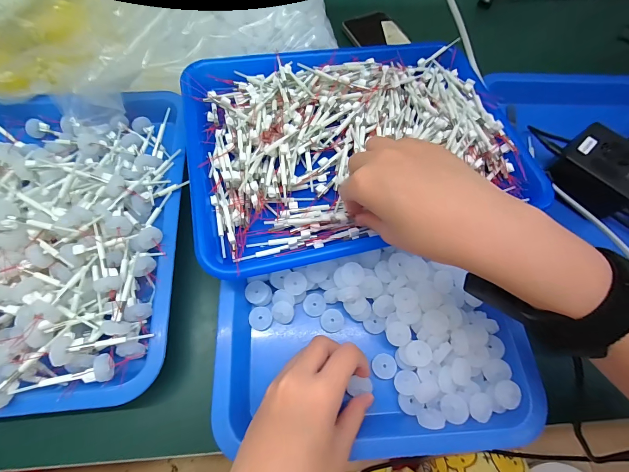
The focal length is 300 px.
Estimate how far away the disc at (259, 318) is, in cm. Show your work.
Opposite edges: (260, 306), (260, 331)
Actual size ≈ 2.3 cm
Size in pixels = 331 - 306 = 25 px
Distance from the camera = focal length · actual size / size in pixels = 300 · 2.3 / 25 = 27.6 cm
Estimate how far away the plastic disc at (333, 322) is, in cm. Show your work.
Opposite edges: (332, 308), (332, 333)
Actual size ≈ 2.3 cm
Size in pixels = 333 - 308 = 25 px
Distance from the camera = focal length · actual size / size in pixels = 300 · 2.3 / 25 = 27.6 cm
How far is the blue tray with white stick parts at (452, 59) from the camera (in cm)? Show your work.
Opposite edges: (189, 199), (539, 164)
Actual size ≈ 37.0 cm
Size in pixels = √((539 - 189)² + (199 - 164)²) = 352 px
Distance from the camera = focal length · actual size / size in pixels = 300 · 37.0 / 352 = 31.5 cm
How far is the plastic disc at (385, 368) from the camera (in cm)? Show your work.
Opposite edges: (384, 353), (384, 380)
Actual size ≈ 2.4 cm
Size in pixels = 380 - 353 = 27 px
Distance from the camera = focal length · actual size / size in pixels = 300 · 2.4 / 27 = 26.7 cm
